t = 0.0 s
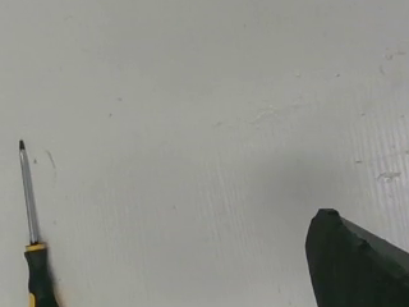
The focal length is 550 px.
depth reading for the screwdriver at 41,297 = 47.8 centimetres
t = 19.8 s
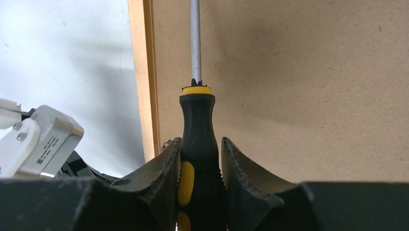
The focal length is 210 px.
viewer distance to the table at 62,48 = 24.2 centimetres
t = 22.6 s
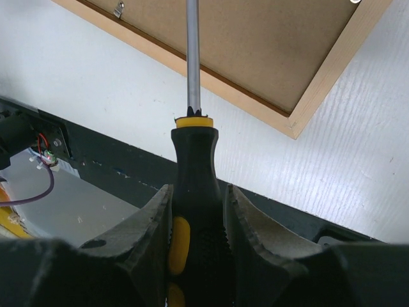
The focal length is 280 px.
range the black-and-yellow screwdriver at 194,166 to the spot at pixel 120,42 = 23.6 centimetres
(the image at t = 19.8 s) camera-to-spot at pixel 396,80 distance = 12.7 centimetres
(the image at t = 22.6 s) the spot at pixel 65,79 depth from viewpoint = 37.7 centimetres
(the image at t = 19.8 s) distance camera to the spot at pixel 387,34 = 12.0 centimetres
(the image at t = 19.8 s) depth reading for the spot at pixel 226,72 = 17.0 centimetres
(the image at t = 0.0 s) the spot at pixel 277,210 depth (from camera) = 46.1 centimetres
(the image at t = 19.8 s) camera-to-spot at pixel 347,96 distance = 14.2 centimetres
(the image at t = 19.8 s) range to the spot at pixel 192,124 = 12.4 centimetres
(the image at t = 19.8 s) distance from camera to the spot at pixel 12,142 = 13.9 centimetres
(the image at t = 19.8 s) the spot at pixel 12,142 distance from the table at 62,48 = 14.6 centimetres
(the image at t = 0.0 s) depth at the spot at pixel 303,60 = 45.8 centimetres
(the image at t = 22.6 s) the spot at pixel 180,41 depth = 25.2 centimetres
